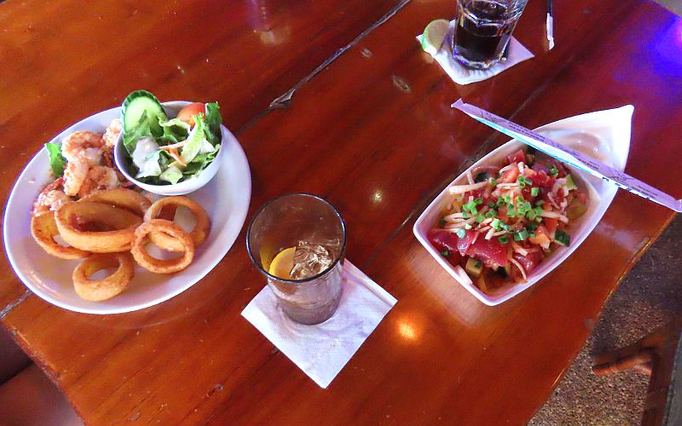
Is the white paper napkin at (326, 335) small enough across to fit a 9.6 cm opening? No
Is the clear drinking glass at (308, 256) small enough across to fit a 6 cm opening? No
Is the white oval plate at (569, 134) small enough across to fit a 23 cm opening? Yes
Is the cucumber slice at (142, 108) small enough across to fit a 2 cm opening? No
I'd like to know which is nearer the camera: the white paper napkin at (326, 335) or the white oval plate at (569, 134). Should be the white paper napkin.
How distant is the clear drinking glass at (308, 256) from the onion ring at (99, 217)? Looks like 20.5 cm.
